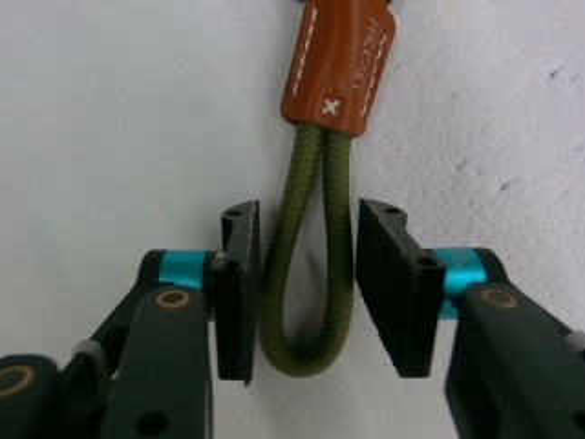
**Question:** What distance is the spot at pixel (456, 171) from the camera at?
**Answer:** 11.4cm

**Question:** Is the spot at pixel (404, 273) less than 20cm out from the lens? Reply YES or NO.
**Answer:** YES

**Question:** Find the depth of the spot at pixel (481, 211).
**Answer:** 11.5cm

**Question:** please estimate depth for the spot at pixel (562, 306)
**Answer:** 11.7cm

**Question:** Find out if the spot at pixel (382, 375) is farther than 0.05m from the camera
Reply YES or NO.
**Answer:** YES

